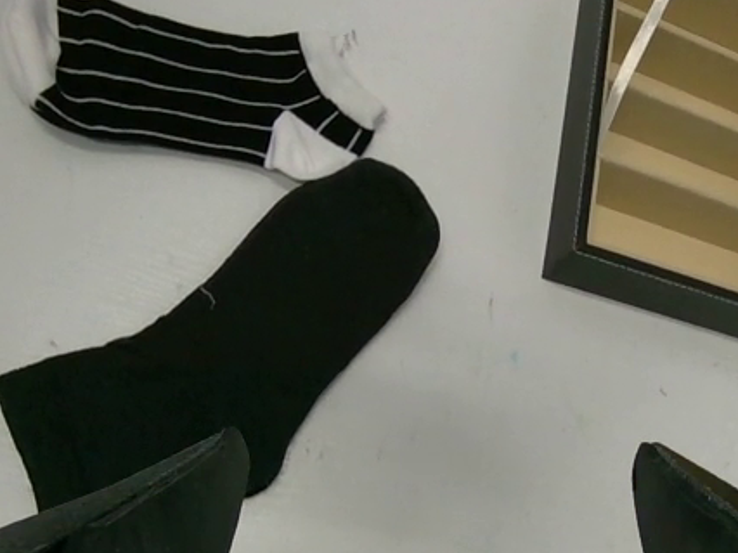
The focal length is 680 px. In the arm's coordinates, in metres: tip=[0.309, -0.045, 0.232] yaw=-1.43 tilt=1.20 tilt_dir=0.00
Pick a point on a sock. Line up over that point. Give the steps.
Sock: at (111, 73)
Spot straight below the gripper: (309, 523)
Error right in the picture: about -0.125 m
Error up in the picture: about 0.227 m
Picture right, in the arm's axes = (cos(yaw), sin(yaw)) = (cos(-1.43), sin(-1.43)) = (0.140, -0.990)
Picture up, in the arm's axes = (-sin(yaw), cos(yaw)) = (0.990, 0.140)
Move = error right * picture right + error up * picture up = -0.125 * (0.140, -0.990) + 0.227 * (0.990, 0.140) = (0.207, 0.156) m
New position = tip + move = (0.309, -0.045) + (0.207, 0.156) = (0.516, 0.111) m
Distance to move = sqrt(0.207^2 + 0.156^2) = 0.259 m
Lined up before moving (within 0.02 m)? 0.259 >= 0.02, so no
